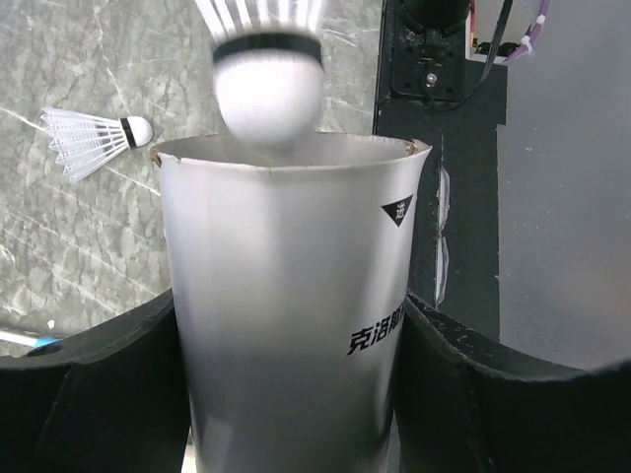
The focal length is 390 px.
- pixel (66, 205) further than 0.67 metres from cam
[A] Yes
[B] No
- [B] No
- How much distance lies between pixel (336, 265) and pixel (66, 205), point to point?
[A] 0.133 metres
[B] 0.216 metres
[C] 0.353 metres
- [C] 0.353 metres
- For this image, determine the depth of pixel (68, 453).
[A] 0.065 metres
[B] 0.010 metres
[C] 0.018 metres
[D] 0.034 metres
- [A] 0.065 metres
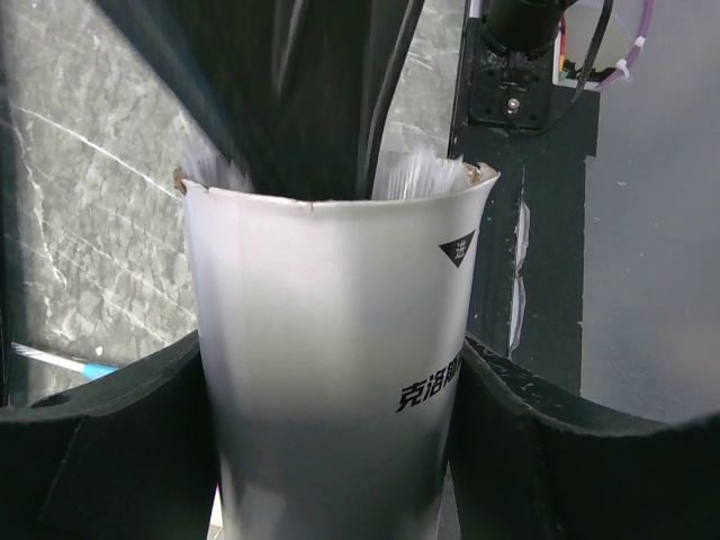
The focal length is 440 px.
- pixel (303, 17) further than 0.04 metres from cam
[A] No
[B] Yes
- [B] Yes
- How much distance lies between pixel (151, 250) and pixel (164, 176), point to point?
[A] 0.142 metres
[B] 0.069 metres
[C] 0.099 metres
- [B] 0.069 metres
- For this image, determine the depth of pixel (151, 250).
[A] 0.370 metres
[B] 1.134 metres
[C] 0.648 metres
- [A] 0.370 metres
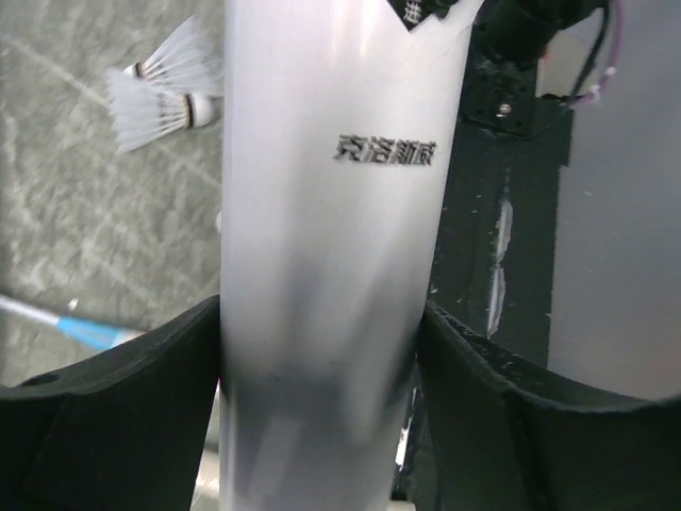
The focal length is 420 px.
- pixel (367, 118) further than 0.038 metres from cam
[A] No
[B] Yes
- [B] Yes
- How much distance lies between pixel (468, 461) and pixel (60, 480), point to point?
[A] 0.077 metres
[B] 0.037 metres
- [A] 0.077 metres
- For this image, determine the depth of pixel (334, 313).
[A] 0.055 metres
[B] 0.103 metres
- [B] 0.103 metres
